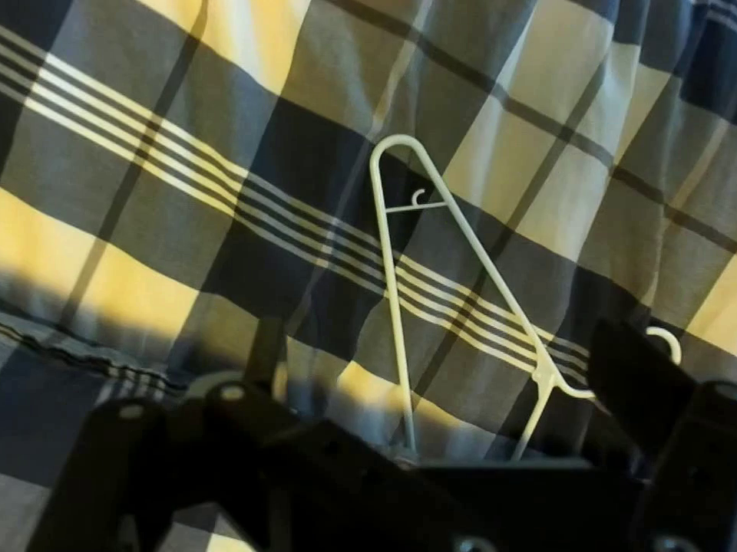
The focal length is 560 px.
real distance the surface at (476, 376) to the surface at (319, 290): 15.3 centimetres
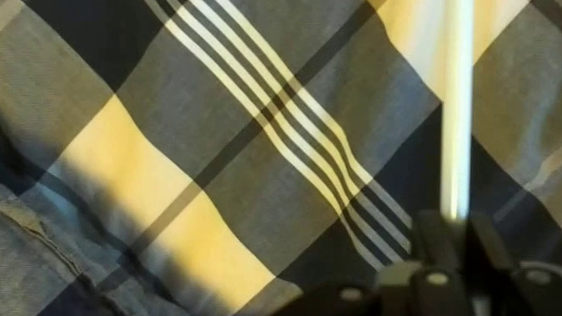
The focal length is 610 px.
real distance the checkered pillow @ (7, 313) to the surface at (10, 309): 0.2 centimetres
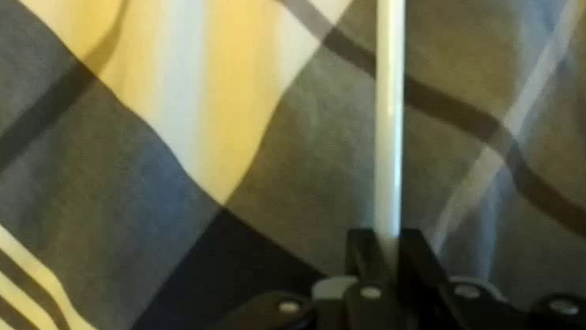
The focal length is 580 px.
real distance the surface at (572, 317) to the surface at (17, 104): 18.0 centimetres
